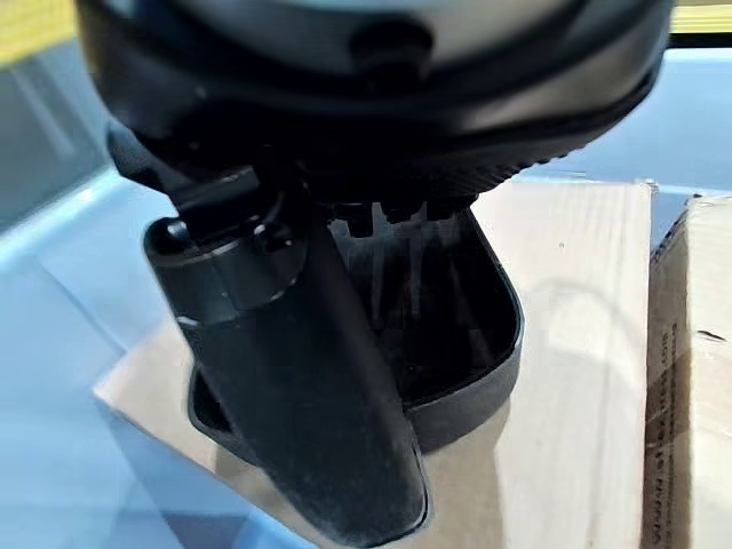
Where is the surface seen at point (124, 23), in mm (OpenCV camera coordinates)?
(-29, -32, 42)

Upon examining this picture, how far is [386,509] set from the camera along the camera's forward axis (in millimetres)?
79

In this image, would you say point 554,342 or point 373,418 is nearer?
point 373,418

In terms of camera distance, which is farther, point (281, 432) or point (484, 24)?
point (281, 432)

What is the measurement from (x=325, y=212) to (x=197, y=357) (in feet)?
0.118

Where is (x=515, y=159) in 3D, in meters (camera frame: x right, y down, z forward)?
(0.027, -0.023, 0.063)

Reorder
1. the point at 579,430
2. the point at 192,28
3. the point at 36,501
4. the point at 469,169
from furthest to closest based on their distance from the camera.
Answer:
the point at 36,501 → the point at 579,430 → the point at 469,169 → the point at 192,28

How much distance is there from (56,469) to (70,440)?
0.058 feet

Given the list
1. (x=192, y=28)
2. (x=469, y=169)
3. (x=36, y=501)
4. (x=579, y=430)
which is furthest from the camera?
(x=36, y=501)

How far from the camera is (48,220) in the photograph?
206mm

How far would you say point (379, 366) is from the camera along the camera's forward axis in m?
0.070

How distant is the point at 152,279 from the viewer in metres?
0.251

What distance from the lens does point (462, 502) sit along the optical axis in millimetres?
135

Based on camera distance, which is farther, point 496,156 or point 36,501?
point 36,501

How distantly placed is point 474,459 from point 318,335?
120 millimetres

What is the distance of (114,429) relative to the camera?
238 mm

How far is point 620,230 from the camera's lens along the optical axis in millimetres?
214

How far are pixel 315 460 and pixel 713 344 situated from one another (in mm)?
202

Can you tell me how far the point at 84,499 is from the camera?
8.86 inches

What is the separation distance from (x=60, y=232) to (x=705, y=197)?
40.3cm

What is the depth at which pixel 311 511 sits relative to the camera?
0.245ft

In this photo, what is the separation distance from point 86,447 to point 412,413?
9.38 inches

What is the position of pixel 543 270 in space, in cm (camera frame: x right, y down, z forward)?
(10.7, -0.9, 20.6)
